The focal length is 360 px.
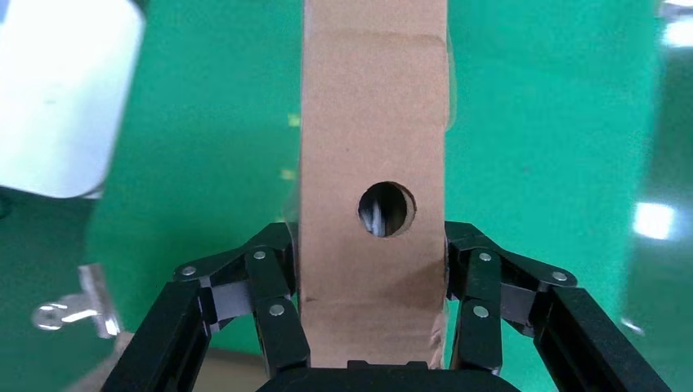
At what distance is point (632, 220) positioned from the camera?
0.418m

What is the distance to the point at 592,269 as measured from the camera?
1.356ft

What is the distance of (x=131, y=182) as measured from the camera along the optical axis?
0.398 metres

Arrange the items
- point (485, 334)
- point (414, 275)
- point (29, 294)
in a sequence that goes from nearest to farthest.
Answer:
point (485, 334), point (414, 275), point (29, 294)

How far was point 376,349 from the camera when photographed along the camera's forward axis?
0.117m

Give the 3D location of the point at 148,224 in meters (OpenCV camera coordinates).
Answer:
(-0.224, 0.028, 0.397)

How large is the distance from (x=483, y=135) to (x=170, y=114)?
0.362m

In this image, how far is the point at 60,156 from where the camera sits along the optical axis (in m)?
0.389

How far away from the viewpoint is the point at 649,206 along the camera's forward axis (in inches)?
16.57

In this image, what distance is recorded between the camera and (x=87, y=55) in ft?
1.286

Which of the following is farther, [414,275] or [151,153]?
[151,153]

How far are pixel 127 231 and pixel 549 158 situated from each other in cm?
49.1

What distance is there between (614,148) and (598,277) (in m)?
0.155

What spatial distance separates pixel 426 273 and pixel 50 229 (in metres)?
0.448

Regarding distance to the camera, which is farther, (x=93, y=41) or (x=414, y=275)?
(x=93, y=41)

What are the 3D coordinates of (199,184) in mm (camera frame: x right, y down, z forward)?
(-169, -17, 402)

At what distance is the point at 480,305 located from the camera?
94 mm

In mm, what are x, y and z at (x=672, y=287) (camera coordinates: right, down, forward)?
(384, 103, 418)

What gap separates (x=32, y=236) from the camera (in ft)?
1.276

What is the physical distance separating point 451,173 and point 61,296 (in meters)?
0.455

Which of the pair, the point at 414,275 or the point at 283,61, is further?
the point at 283,61

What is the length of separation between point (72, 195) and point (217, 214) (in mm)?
161

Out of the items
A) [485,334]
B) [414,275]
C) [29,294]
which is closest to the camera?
[485,334]
